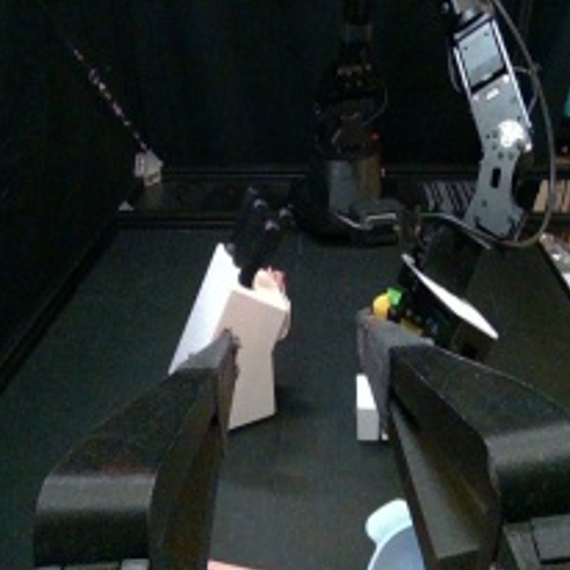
The surface at (305, 78) sits 94 centimetres from the camera.
Taking depth into account, the surface at (397, 48) and the surface at (305, 78) are 20 centimetres apart.
The distance from the camera to the surface at (416, 131) is 95 centimetres.
Of the surface at (397, 48) and the surface at (145, 120), the more distant from the viewpoint is the surface at (145, 120).
The estimated depth of the surface at (294, 78) from the camera is 95 centimetres.
